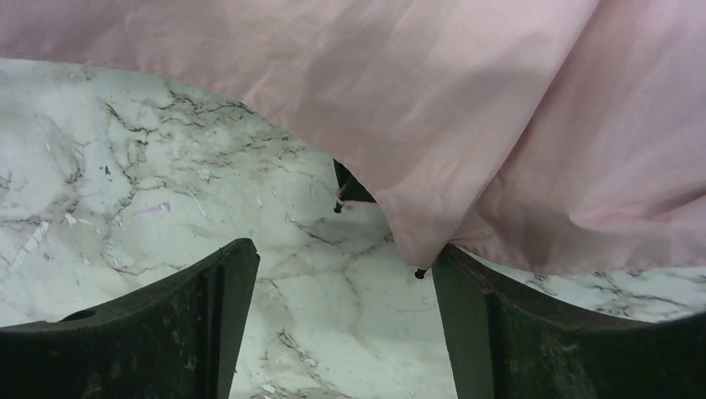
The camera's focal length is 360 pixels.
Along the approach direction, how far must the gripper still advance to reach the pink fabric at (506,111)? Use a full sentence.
Along the gripper's pointing direction, the pink fabric lies ahead of the fingertips by 3.0 cm.

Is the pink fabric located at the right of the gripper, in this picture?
Yes

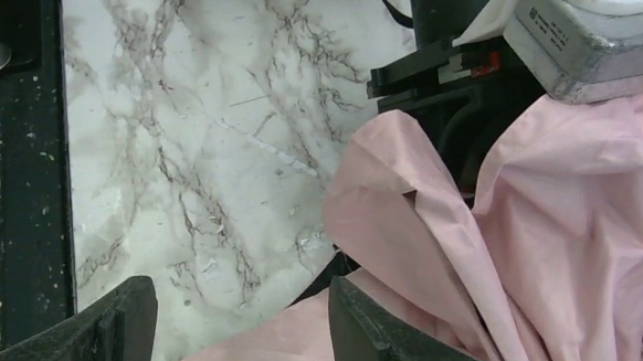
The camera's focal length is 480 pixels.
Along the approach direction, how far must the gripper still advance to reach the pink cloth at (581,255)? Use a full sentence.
Along the gripper's pointing direction, the pink cloth at (581,255) lies ahead of the fingertips by 2.5 cm.

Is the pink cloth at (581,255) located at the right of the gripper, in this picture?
Yes

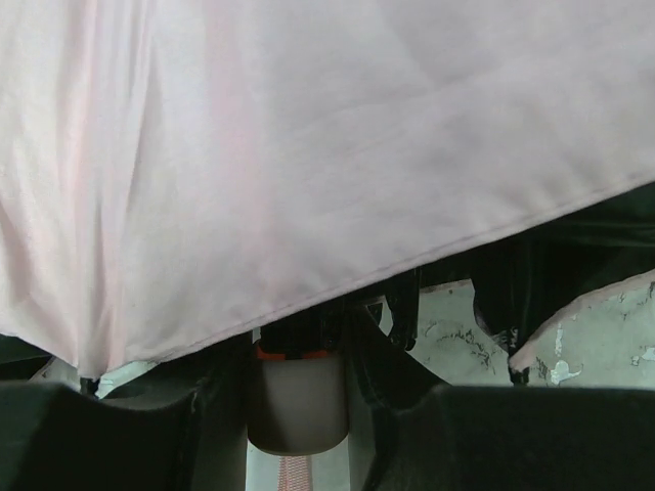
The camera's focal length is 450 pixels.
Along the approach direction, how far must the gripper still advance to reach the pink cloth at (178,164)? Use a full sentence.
Along the gripper's pointing direction, the pink cloth at (178,164) lies ahead of the fingertips by 1.7 cm.

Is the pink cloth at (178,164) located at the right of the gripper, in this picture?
No

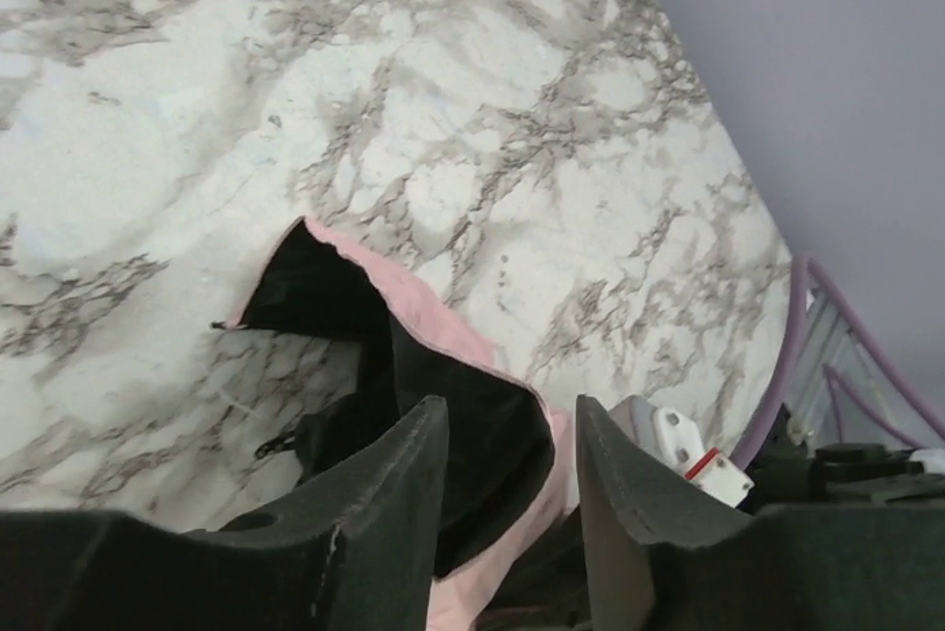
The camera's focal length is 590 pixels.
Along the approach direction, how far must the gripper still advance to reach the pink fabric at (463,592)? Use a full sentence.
Along the gripper's pointing direction, the pink fabric lies ahead of the fingertips by 1.6 cm.

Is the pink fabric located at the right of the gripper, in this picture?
No

